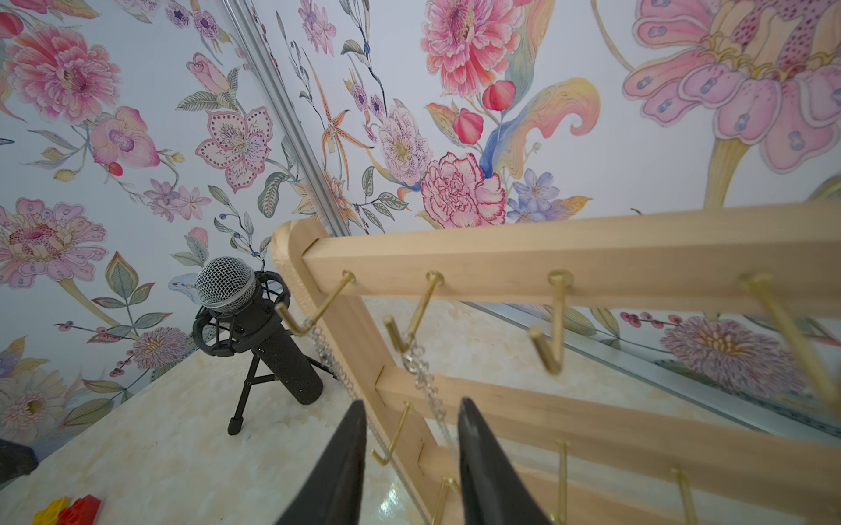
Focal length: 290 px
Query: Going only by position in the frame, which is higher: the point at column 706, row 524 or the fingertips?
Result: the fingertips
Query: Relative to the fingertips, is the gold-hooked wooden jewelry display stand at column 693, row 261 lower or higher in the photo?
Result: higher
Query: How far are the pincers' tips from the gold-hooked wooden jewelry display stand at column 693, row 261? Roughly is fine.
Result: 9 cm
